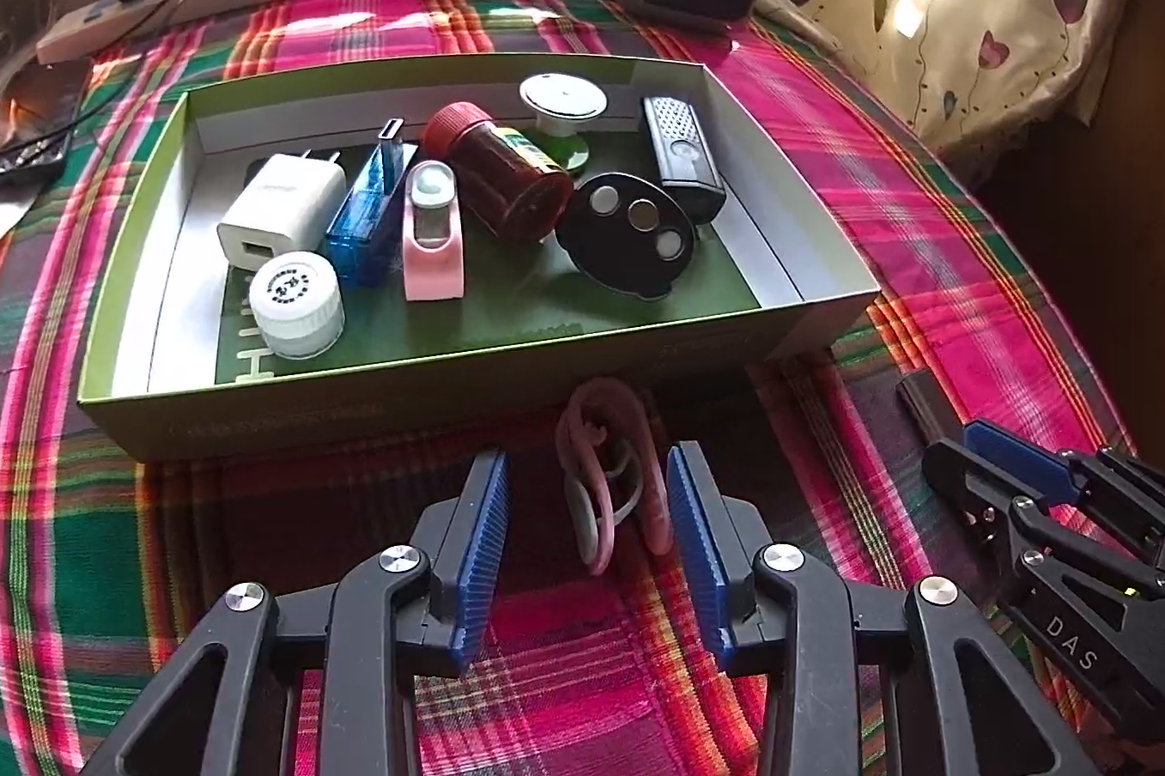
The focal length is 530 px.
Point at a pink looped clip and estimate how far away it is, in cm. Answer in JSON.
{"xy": [608, 476], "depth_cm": 12.8}
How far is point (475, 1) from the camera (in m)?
0.33
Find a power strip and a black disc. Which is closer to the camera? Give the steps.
Power strip: at (184, 4), depth ≈ 25.8 cm
Black disc: at (630, 235), depth ≈ 17.4 cm
Comparison: 17.4 < 25.8
Closer: black disc
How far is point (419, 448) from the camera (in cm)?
13.5
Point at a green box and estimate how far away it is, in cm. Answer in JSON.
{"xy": [450, 399], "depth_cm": 12.6}
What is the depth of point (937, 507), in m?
0.15
